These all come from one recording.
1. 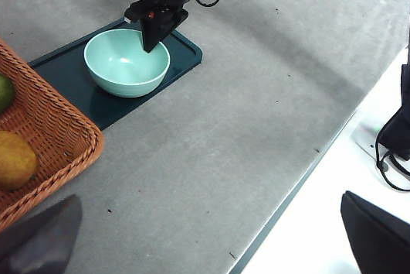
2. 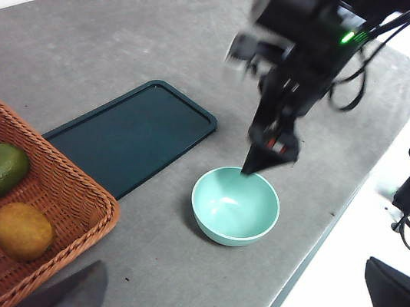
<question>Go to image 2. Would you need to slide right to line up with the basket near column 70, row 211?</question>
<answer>nope</answer>
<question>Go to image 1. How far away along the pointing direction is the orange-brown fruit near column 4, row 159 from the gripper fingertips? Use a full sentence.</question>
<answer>Looking down the gripper's axis, the fingertips are behind the orange-brown fruit near column 4, row 159 by 241 mm.</answer>
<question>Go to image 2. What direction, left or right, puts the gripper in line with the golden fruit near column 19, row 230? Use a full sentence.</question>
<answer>With the gripper as reference, the golden fruit near column 19, row 230 sits to the left.</answer>
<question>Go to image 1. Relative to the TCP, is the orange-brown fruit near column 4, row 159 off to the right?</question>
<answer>nope</answer>
